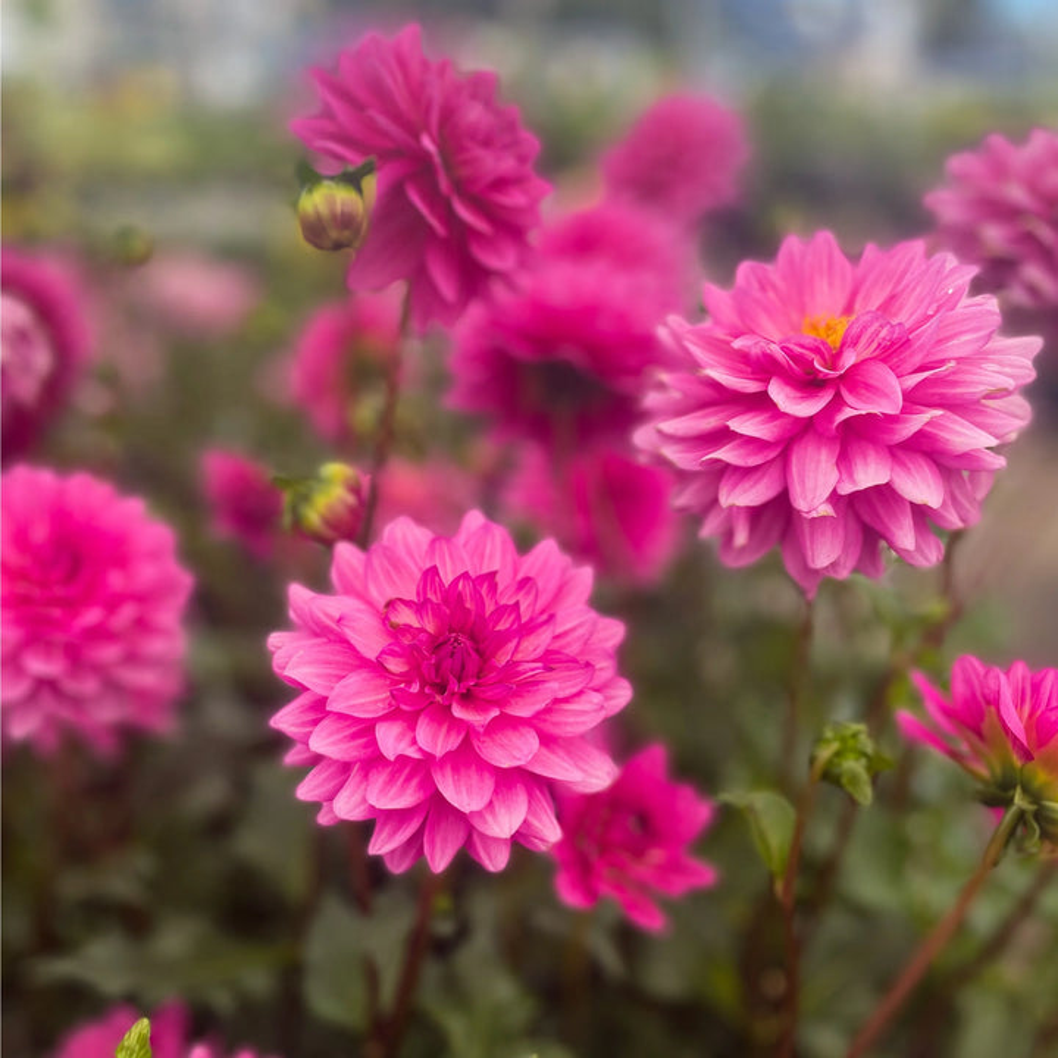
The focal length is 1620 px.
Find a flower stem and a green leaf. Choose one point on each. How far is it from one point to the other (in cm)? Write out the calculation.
Flower stem: at (935, 938), depth ~ 48.1 cm
Green leaf: at (767, 825), depth ~ 47.2 cm
Gap in the image plane ~ 6.2 cm
Depth gap = 48.1 - 47.2 = 0.9 cm
Total distance = sqrt(gap in the image plane**2 + depth gap**2) = sqrt(6.2**2 + 0.9**2) = 6.3 cm
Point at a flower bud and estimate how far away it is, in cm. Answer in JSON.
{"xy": [337, 207], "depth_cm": 44.8}
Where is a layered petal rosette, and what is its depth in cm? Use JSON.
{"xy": [839, 409], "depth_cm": 44.4}
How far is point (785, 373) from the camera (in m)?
0.46
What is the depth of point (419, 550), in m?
0.45
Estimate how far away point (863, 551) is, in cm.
45.4
